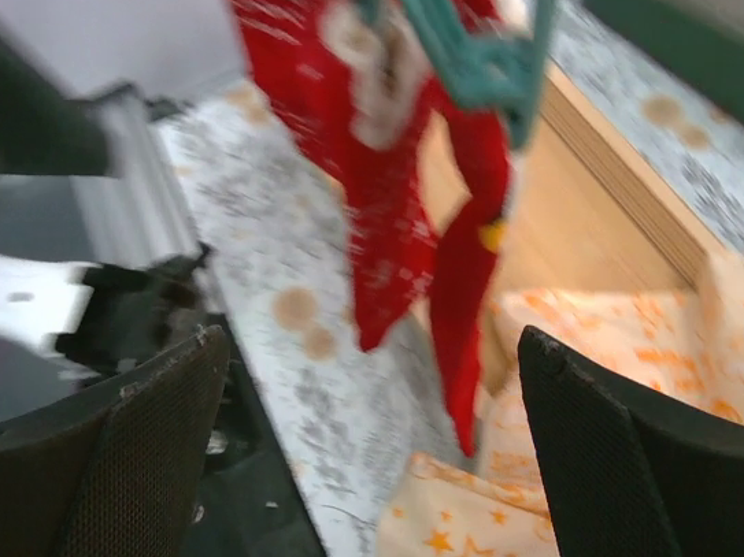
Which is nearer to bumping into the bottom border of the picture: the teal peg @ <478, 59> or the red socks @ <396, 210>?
The red socks.
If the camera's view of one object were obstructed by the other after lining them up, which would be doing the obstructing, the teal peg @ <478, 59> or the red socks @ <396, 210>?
The teal peg.
